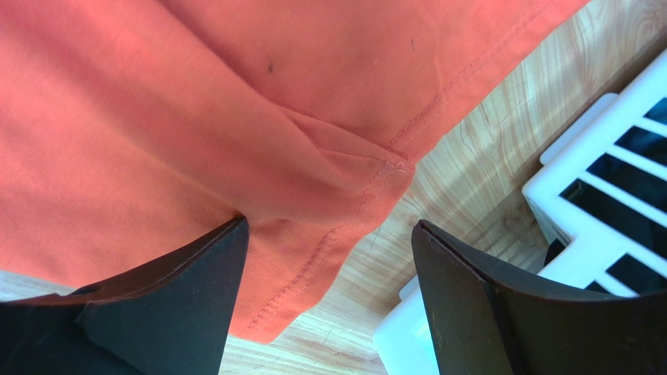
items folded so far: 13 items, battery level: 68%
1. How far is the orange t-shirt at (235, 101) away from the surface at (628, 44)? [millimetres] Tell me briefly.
The distance is about 236 mm.
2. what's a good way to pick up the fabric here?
pinch a raised fold between the fingers and lift it slowly so it doesn't slip or snag.
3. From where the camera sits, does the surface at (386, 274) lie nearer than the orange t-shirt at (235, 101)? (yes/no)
no
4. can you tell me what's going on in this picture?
two dark gripper fingers are over a crumpled orange-red piece of fabric on a light wood-look surface, with a white slatted plastic item off to the right.
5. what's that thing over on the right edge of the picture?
it's a white plastic item with rows of slots, maybe a basket or crate.
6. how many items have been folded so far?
13 items
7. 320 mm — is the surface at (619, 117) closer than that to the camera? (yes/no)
yes
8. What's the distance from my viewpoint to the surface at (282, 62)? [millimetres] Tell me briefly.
120 mm from the camera.
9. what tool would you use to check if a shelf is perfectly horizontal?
a spirit level
